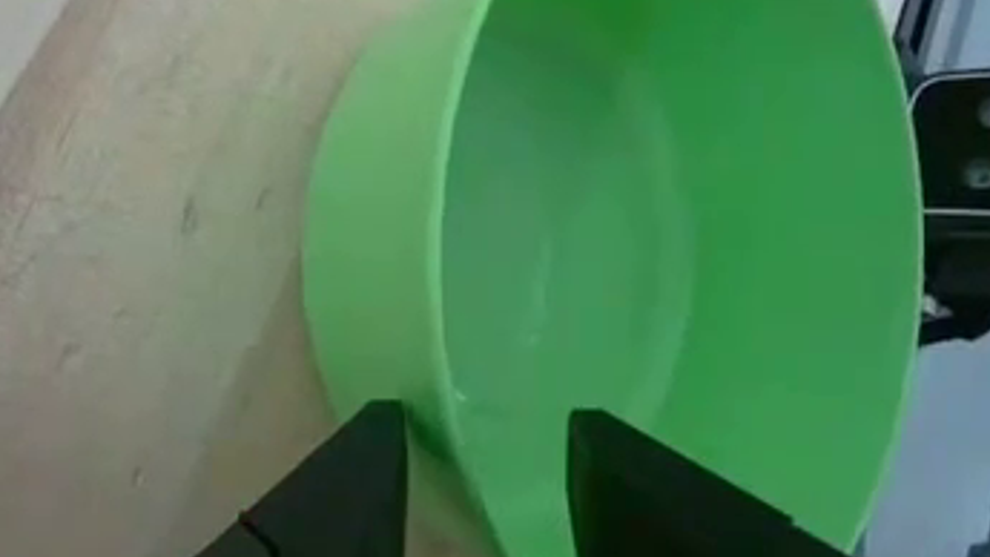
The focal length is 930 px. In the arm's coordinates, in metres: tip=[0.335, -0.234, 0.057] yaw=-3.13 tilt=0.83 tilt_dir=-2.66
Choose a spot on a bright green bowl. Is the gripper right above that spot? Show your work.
Bright green bowl: at (615, 188)
Spot straight below the gripper: (280, 409)
Offset right in the picture ≈ 0.073 m
Offset up in the picture ≈ 0.037 m
Picture right, in the arm's axes = (cos(yaw), sin(yaw)) = (cos(-3.13), sin(-3.13)) = (-1.000, -0.012)
Picture up, in the arm's axes = (-sin(yaw), cos(yaw)) = (0.012, -1.000)
Move = offset right * picture right + offset up * picture up = 0.073 * (-1.000, -0.012) + 0.037 * (0.012, -1.000) = (-0.073, -0.038) m
Target = tip + move = (0.335, -0.234) + (-0.073, -0.038) = (0.262, -0.272) m
Distance to move = sqrt((-0.073)^2 + (-0.038)^2) = 0.082 m
Lined up (within 0.02 m)? 0.082 >= 0.02, so no
